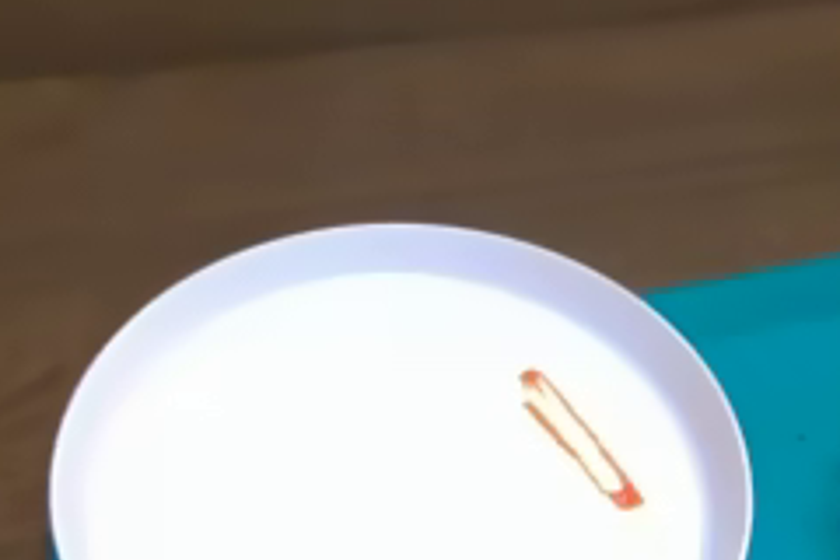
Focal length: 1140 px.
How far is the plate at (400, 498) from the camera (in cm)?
29.5
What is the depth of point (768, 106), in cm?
54.8
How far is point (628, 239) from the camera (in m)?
0.45
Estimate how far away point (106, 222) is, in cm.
47.7
